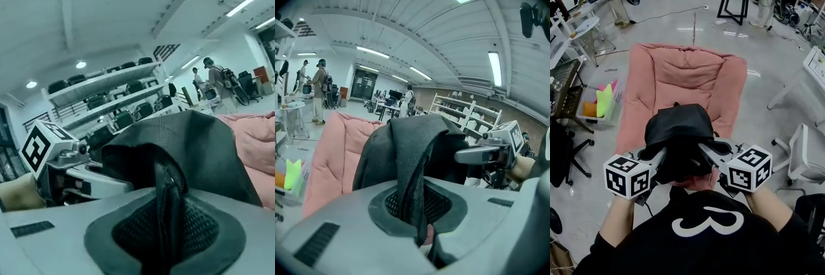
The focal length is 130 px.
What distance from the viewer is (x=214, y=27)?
108.12 inches

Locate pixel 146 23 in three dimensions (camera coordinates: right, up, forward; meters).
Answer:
(0.071, 2.554, 2.294)

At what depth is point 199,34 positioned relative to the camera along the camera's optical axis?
3.23 metres

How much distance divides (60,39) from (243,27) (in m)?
5.95

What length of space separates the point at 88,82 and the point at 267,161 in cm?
220.3

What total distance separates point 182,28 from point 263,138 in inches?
159.39

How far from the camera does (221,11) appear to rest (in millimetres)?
2098

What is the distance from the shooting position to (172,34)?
9.607ft

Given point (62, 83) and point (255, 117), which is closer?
point (255, 117)

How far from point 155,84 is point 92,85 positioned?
1.15 metres

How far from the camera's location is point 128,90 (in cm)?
220.0

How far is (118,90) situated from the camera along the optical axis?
222.6cm

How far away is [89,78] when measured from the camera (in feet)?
6.64

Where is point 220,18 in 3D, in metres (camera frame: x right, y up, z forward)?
(2.321, 3.624, 2.391)

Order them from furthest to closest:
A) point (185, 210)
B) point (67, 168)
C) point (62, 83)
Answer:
point (62, 83) → point (67, 168) → point (185, 210)

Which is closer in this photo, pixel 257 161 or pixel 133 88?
pixel 257 161

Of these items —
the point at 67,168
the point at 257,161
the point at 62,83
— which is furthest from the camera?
the point at 62,83

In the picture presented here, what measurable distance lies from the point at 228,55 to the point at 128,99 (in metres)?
4.58

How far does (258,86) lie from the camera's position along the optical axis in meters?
2.85

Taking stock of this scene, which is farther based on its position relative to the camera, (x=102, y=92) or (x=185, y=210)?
(x=102, y=92)

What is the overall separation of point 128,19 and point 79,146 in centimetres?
294.4

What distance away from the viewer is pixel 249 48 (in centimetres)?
276.3

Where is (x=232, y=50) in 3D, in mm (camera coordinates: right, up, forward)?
(3410, 3276, 3343)
